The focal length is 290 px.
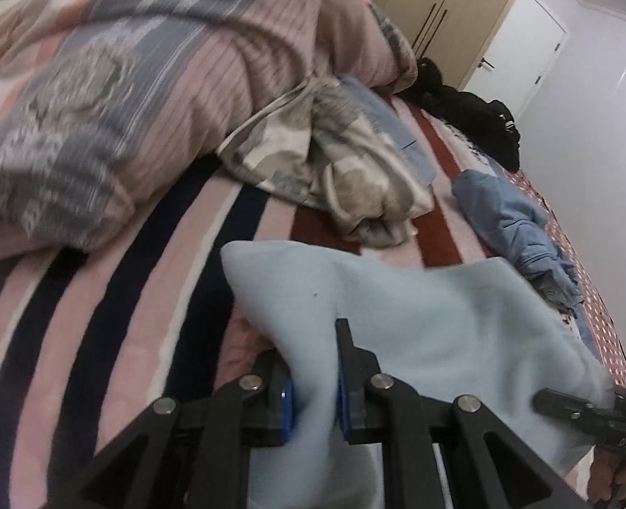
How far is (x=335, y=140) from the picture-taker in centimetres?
34.0

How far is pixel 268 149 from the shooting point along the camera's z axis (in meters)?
0.321

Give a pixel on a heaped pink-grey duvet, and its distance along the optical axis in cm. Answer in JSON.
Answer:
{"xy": [155, 79], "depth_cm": 16.1}

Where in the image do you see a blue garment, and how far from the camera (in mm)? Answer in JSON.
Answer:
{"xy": [511, 223], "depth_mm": 370}

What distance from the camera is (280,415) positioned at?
2.67 inches

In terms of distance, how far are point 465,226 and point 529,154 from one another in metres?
2.610

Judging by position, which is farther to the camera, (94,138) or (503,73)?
(503,73)

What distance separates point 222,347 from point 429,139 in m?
0.701

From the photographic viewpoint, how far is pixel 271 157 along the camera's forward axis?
1.066 feet

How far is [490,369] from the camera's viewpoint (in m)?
0.152

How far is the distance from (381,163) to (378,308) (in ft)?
0.706

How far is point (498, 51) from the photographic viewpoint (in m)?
1.679

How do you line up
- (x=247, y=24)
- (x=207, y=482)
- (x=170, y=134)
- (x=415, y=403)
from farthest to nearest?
(x=247, y=24)
(x=170, y=134)
(x=415, y=403)
(x=207, y=482)

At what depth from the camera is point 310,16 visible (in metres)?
0.274

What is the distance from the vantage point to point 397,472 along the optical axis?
4.4 cm

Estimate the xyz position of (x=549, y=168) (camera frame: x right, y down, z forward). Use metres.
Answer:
(2.080, -0.752, 1.787)

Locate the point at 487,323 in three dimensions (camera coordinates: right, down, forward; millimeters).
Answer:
(121, 48, 169)

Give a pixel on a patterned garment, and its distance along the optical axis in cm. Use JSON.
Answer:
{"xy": [340, 173], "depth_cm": 30.0}

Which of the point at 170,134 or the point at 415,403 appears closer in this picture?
the point at 415,403

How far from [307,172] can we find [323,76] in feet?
0.645

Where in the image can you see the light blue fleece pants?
(414, 312)
